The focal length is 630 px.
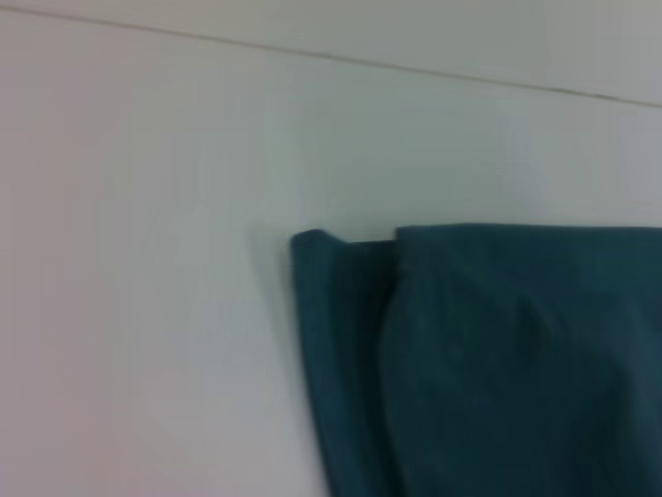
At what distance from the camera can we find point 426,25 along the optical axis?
349mm

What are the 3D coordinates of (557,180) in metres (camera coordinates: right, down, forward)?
(0.116, -0.036, 0.316)

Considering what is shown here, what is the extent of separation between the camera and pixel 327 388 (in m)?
0.213

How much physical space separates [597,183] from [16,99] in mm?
270

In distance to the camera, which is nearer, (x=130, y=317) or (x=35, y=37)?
(x=130, y=317)

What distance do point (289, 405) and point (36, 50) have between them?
6.79 inches

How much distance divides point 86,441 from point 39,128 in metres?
0.118

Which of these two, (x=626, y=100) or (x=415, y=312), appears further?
(x=626, y=100)

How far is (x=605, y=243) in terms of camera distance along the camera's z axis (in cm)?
30.1

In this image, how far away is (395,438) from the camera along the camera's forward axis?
0.212m

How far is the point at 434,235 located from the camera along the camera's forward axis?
26.4 centimetres

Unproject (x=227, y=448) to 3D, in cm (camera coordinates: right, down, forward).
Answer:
(-3.0, 6.2, 19.8)

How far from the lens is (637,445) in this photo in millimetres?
244

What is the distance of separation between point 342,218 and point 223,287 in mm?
61

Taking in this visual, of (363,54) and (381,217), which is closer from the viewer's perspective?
(381,217)

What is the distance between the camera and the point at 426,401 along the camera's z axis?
223 mm

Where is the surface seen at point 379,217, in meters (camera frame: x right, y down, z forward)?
(0.023, -0.015, 0.265)

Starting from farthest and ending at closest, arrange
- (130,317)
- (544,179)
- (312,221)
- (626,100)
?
(626,100), (544,179), (312,221), (130,317)

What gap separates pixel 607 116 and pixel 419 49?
4.61 inches

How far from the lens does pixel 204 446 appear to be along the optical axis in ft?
0.644

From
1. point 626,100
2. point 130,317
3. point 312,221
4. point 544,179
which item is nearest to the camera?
point 130,317

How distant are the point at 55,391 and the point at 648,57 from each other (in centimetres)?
40.1

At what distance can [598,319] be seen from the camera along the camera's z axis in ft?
0.896
